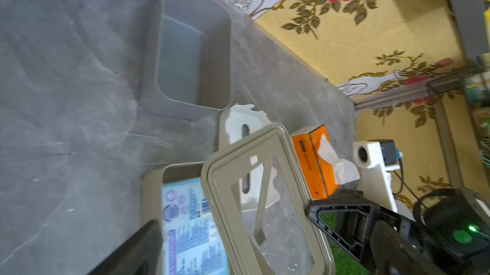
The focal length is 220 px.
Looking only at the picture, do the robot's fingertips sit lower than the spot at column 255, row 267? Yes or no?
no
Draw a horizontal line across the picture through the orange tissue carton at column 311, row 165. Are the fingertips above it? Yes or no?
no
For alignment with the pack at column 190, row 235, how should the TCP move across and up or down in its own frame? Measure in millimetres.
left 100 and down 188
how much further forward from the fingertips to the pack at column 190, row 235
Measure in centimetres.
13.0
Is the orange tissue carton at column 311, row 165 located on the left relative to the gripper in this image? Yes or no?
no
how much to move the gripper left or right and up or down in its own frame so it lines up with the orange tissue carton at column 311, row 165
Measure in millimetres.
right 115 and down 245
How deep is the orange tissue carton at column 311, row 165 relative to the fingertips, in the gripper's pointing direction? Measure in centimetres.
33.6
